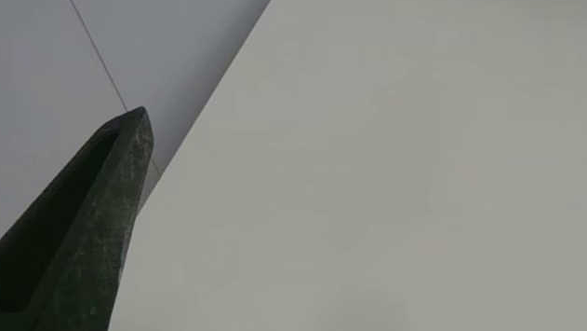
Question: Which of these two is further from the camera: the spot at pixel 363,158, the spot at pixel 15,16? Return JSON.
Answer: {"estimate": "spot at pixel 363,158"}

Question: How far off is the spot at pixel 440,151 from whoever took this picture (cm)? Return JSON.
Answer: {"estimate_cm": 35}

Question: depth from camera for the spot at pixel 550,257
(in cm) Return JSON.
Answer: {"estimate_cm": 28}

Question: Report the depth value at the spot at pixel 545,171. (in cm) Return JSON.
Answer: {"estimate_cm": 32}

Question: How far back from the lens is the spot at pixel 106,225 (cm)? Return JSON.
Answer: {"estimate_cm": 10}

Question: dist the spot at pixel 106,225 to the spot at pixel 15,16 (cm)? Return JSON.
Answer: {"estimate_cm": 24}

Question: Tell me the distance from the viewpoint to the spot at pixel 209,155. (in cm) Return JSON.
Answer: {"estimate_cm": 40}

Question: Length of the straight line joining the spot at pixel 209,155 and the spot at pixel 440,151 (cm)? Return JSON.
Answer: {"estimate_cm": 15}

